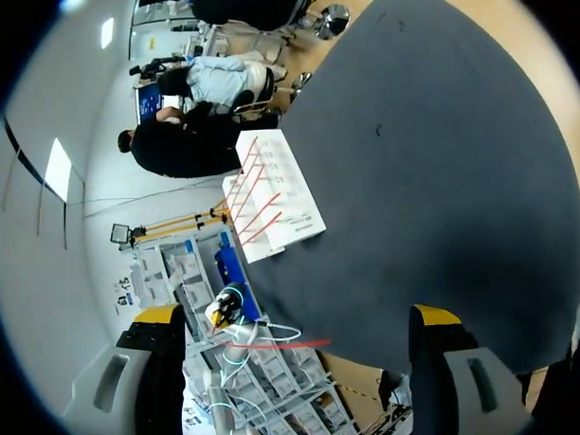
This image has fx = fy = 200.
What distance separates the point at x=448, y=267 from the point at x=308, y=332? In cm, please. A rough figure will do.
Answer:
~56 cm
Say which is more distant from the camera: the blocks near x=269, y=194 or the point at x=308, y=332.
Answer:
the point at x=308, y=332
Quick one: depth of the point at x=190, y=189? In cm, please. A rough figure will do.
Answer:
~259 cm
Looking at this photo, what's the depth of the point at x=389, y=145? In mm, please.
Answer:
~260 mm
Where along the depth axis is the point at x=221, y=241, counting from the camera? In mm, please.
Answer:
~2247 mm
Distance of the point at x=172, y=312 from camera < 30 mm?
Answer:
no
